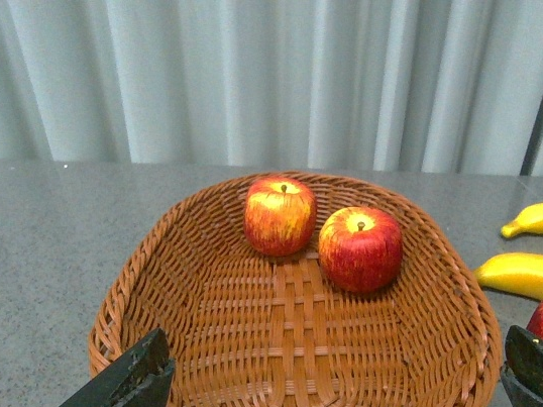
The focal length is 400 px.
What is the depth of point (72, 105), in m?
0.642
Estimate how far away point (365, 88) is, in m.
0.634
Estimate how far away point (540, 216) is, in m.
0.458
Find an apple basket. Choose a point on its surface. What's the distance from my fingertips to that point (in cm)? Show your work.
Where the fingertips would meet: at (328, 333), depth ≈ 10.2 cm
Apple basket: at (308, 381), depth ≈ 26.3 cm
Ahead = object depth - fingertip depth = 26.3 - 10.2 = 16.1 cm
Right of the fingertips ≈ 0.1 cm
Down from the fingertips ≈ 6.5 cm
Total distance = √(ahead² + right² + down²) = √(16.1² + 0.1² + 6.5²) = 17.4 cm
